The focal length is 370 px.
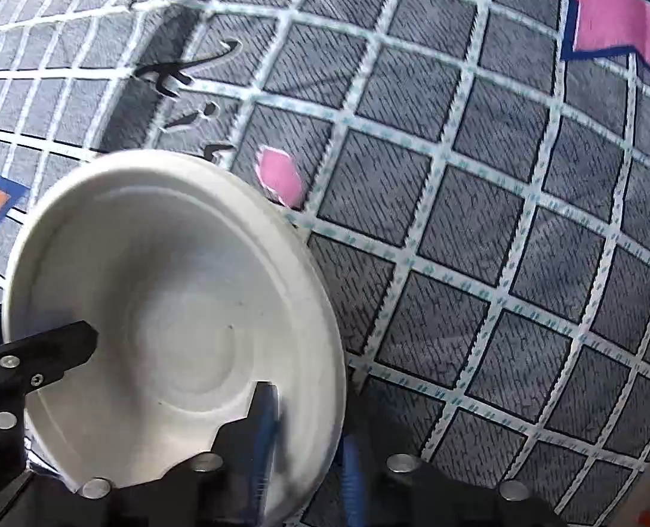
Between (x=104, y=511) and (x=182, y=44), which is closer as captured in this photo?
(x=104, y=511)

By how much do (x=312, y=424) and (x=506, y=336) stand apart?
0.103 m

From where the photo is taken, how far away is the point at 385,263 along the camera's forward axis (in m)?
0.151

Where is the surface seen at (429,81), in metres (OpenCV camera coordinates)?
(0.047, -0.082, 0.146)

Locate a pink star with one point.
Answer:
(618, 16)

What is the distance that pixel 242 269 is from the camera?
12.1cm

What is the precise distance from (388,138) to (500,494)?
0.443ft

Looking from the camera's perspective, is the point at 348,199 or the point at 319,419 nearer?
the point at 319,419

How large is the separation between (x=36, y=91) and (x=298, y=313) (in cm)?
23.8

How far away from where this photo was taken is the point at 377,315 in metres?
0.151

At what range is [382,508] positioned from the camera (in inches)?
2.46

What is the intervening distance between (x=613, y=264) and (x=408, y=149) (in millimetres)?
115

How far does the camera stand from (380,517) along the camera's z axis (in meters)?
0.060

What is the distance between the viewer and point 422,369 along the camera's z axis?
150 millimetres

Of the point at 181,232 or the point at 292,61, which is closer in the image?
the point at 181,232

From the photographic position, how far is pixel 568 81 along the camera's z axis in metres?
0.139

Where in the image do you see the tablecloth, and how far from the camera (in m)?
[481,201], 0.146 m

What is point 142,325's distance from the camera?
0.435ft

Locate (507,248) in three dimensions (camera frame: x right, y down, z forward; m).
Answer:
(0.078, -0.008, 0.146)
